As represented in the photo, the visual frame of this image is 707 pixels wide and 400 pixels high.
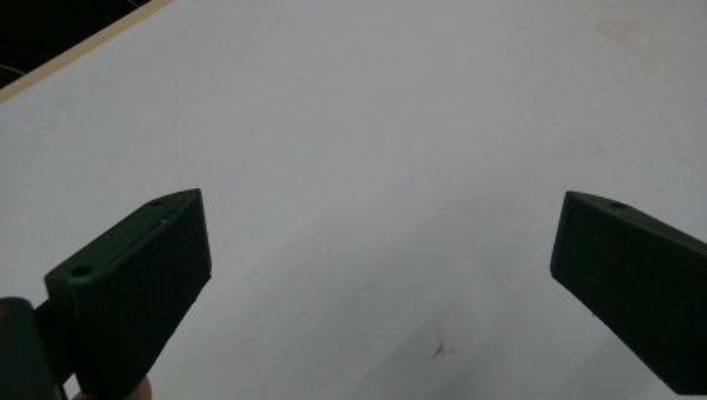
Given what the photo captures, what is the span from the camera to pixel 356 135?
197 mm

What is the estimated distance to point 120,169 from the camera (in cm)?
22.8

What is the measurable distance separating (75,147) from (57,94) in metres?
0.082

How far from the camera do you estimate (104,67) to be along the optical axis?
30.2 cm

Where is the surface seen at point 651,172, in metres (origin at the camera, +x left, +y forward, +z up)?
(-0.125, 0.149, 0.011)

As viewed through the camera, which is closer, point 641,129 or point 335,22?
point 641,129

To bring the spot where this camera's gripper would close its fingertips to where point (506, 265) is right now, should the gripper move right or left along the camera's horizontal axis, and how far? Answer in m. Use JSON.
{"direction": "right", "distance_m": 0.052}

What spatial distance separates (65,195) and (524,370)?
10.58 inches

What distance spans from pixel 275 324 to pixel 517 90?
16.7 centimetres

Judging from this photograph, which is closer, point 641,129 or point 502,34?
point 641,129

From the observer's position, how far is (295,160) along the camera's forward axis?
198mm

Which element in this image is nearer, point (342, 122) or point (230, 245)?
point (230, 245)

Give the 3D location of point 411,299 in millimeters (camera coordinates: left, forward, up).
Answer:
(-24, 147, -41)

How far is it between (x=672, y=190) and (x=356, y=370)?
0.473ft

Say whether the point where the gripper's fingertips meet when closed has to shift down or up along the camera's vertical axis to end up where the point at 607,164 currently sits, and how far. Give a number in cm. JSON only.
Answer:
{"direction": "up", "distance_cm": 2.2}

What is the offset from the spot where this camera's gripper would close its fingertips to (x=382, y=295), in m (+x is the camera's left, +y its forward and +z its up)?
(-0.002, 0.038, -0.034)

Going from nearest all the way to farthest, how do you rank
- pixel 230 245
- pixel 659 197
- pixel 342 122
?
pixel 659 197
pixel 230 245
pixel 342 122

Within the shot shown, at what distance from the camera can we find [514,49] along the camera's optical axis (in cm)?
20.6

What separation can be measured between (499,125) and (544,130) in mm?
20

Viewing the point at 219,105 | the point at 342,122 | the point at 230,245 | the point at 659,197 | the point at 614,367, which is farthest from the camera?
the point at 219,105

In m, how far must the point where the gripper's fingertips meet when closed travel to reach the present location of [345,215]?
0.060

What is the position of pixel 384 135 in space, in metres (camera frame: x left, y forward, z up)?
(-0.017, 0.193, 0.034)

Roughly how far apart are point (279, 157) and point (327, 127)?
0.032 metres

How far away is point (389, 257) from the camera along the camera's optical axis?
0.156m

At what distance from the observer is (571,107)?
0.175 meters

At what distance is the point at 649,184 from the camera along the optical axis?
147 mm

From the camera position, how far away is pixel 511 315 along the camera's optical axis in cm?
13.6
